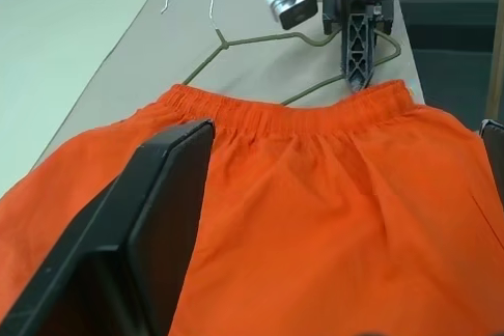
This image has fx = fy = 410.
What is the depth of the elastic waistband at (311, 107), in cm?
38.3
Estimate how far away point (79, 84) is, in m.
0.522
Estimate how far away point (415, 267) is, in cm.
25.6
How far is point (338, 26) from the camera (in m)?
0.432
